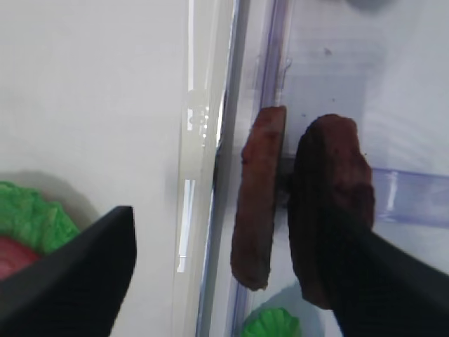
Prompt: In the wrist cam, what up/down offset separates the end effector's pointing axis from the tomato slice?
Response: down: 5.6 cm

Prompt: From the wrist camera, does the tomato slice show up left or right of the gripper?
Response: left

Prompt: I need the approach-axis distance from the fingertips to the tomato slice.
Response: approximately 5.7 cm

